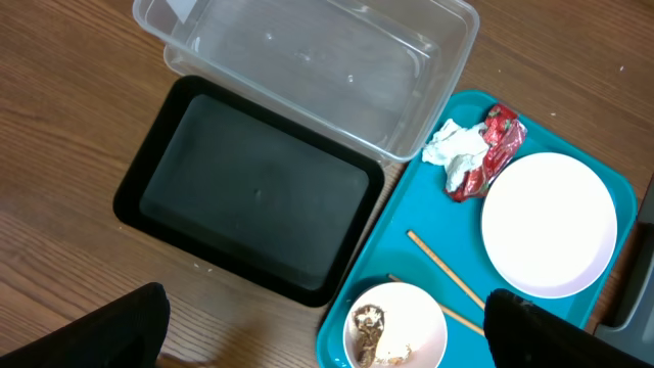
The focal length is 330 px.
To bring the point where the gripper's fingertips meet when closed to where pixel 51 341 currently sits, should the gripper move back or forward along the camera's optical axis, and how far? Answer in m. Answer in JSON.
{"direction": "back", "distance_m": 0.035}

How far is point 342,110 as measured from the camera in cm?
43.1

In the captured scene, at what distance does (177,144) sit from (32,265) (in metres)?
0.22

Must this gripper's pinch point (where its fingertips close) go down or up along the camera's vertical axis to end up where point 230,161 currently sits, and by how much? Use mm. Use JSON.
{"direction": "up", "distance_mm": 64}

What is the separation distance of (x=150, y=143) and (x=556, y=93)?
540mm

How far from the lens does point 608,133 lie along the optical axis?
1.523 ft

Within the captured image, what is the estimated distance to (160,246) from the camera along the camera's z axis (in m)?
0.40

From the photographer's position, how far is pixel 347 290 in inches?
16.22

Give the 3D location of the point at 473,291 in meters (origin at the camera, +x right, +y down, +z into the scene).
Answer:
(0.190, 0.139, 0.431)

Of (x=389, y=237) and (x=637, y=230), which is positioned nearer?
(x=389, y=237)

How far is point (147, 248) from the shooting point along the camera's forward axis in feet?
1.31

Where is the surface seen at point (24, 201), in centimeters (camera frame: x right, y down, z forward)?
(-36.2, 2.0, 39.1)

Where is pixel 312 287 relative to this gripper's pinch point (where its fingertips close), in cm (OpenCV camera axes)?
(-1.9, 9.4, 31.8)

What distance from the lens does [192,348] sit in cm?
39.8

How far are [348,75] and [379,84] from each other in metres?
0.04

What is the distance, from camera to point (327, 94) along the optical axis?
430mm

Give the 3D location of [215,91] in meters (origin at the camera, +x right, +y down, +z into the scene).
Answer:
(-0.139, -0.116, 0.408)

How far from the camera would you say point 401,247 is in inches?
16.79

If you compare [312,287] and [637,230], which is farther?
[637,230]

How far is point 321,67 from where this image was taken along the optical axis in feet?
1.42

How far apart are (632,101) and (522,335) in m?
0.57

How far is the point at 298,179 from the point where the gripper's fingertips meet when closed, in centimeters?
32.9

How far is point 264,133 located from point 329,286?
0.21m

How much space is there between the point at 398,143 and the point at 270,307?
257 millimetres

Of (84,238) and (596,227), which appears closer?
(84,238)
